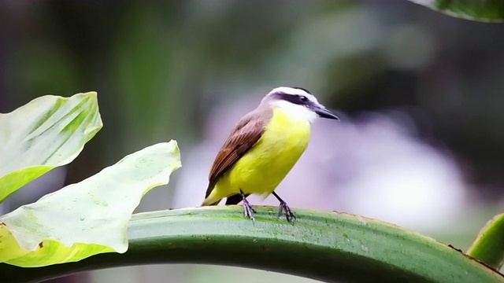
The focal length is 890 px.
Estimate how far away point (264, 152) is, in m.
0.780
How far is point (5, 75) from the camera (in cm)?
108.3
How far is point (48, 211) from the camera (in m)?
0.448
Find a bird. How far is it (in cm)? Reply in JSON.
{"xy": [264, 149], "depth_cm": 78.1}
